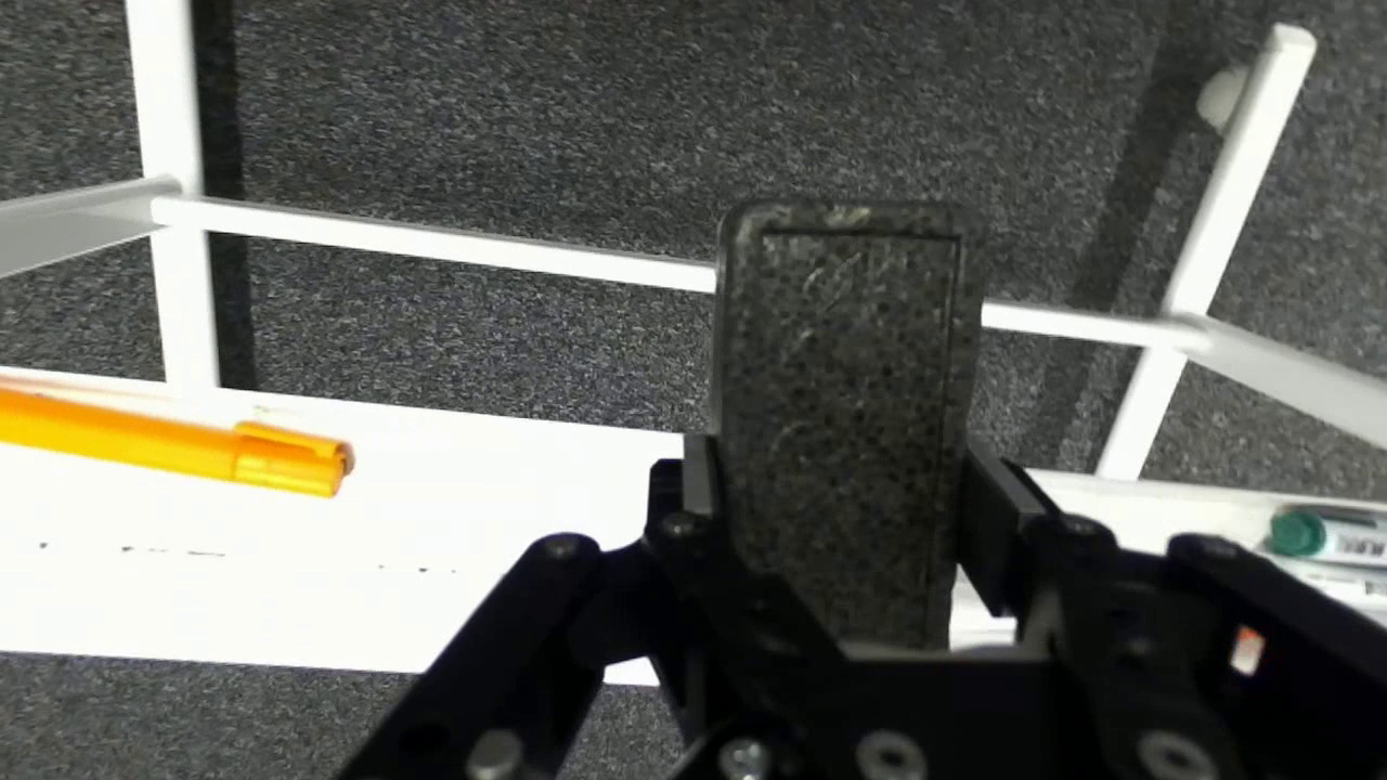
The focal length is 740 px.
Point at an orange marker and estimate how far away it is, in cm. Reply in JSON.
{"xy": [164, 438], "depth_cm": 23.2}
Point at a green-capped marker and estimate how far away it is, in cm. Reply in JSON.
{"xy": [1329, 538], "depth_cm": 27.6}
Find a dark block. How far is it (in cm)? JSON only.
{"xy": [846, 348], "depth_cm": 14.8}
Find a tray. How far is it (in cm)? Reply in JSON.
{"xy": [433, 488], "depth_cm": 25.6}
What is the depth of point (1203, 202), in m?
0.965
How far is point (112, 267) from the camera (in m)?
0.968
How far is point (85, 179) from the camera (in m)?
0.925
